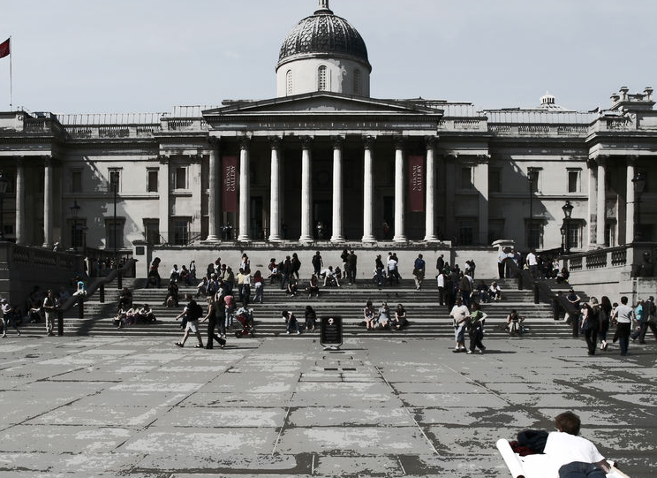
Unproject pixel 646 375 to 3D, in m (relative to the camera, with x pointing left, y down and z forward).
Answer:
(-7.14, 3.05, 16.90)

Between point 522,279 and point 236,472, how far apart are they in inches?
1341

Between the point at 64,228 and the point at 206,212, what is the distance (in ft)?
40.4

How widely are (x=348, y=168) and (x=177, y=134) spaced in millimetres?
13751

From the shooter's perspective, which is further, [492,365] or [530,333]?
[530,333]

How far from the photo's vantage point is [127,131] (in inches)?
2468

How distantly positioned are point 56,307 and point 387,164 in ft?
107

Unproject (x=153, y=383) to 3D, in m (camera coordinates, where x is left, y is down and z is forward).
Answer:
(3.52, 2.89, 15.16)

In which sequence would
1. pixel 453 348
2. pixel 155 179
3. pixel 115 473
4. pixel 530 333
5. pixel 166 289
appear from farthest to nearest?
1. pixel 155 179
2. pixel 166 289
3. pixel 530 333
4. pixel 453 348
5. pixel 115 473

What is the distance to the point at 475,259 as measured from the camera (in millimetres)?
49203

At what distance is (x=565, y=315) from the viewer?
32413 mm

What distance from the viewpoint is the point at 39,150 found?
59.9 metres

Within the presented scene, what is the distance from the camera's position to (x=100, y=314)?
112 ft

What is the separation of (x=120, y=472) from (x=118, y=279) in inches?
1291

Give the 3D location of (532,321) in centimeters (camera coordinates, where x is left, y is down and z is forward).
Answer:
(-855, 345, 3166)

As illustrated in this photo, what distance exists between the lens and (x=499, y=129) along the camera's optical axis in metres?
61.2

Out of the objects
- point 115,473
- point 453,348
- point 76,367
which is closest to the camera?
point 115,473

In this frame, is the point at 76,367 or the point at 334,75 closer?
the point at 76,367

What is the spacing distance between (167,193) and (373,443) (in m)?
53.0

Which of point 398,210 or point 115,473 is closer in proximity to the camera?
point 115,473

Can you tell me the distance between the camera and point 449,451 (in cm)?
903

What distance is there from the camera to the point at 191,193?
60216 mm

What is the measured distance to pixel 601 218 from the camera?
59.2m
